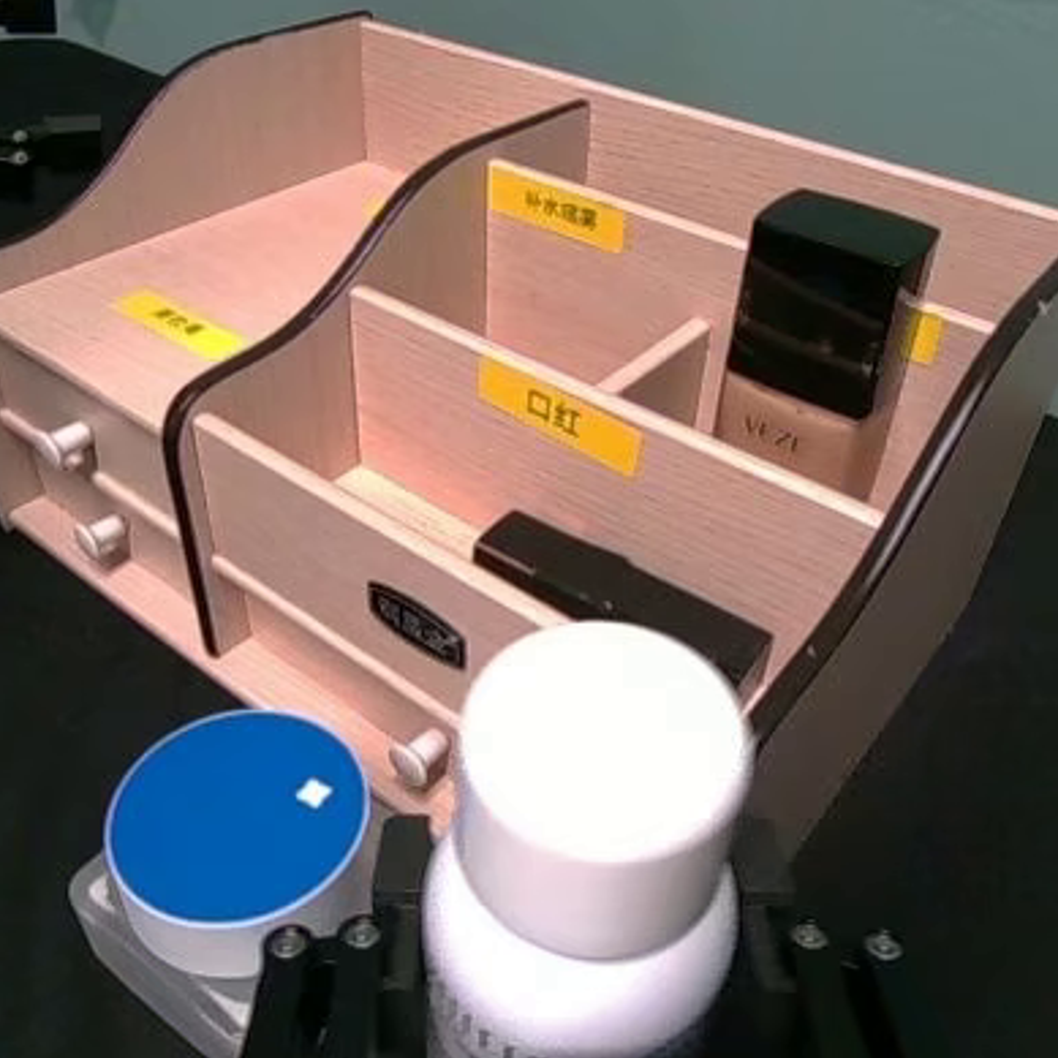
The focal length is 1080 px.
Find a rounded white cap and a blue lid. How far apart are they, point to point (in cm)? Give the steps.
Rounded white cap: pixel (629, 811), depth: about 11.5 cm
Blue lid: pixel (237, 820), depth: about 21.9 cm
Gap in the image plane: about 7.7 cm
Depth gap = 21.9 - 11.5 = 10.4 cm
Straight-line distance = sqrt(gap in the image plane^2 + depth gap^2) = sqrt(7.7^2 + 10.4^2) = 12.9 cm
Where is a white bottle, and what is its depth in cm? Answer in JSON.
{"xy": [618, 983], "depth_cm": 12.4}
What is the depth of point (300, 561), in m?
0.268
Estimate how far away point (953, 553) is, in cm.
27.8
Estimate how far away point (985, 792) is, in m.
0.297
